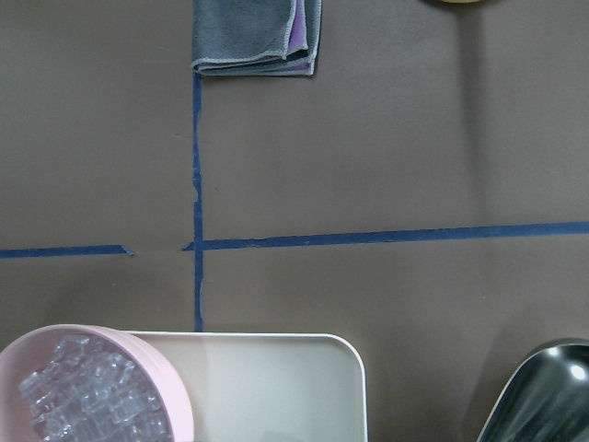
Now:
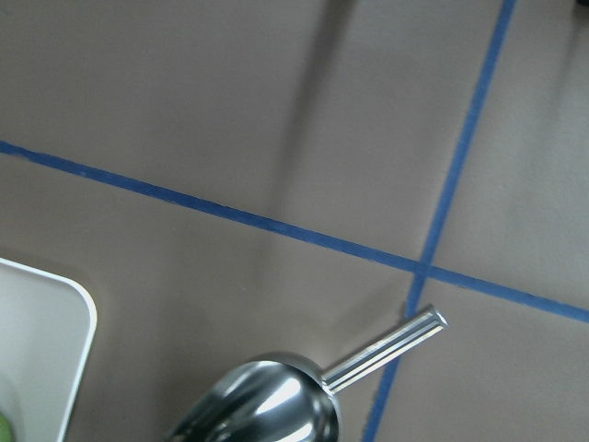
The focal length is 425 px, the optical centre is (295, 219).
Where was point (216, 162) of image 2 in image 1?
[416, 195]
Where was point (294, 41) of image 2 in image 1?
[447, 74]
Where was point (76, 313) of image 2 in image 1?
[341, 363]
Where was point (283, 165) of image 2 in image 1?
[477, 176]
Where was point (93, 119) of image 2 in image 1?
[302, 197]
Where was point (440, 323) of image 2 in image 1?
out of view
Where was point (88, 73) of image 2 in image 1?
[287, 163]
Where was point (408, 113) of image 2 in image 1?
[575, 92]
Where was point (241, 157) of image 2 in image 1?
[437, 183]
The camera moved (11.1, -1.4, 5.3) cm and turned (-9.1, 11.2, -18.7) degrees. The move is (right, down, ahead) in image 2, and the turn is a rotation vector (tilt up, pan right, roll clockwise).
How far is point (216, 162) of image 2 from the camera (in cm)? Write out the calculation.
Match in image 1: (416, 195)
Lens distortion: small
Corrected for the turn = (416, 195) rotated by (9.1, -11.2, 18.7) degrees = (344, 156)
Parallax in x = 344 - 216 = 128 px
Pixels from centre = 344 - 295 = 49 px
Depth = (focal length · move right - pixels from centre · move ahead) / parallax = (425 · 11.1 - 49 · 5.3) / 128 = (4717.5 - 259.7) / 128 = 4457.8 / 128 = 34.8 cm
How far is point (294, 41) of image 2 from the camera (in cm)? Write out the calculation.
Match in image 1: (447, 74)
Lens distortion: small
Corrected for the turn = (447, 74) rotated by (9.1, -11.2, 18.7) degrees = (414, 51)
Parallax in x = 414 - 294 = 120 px
Pixels from centre = 414 - 295 = 119 px
Depth = (focal length · move right - pixels from centre · move ahead) / parallax = (425 · 11.1 - 119 · 5.3) / 120 = (4717.5 - 630.7) / 120 = 4086.8 / 120 = 34.1 cm
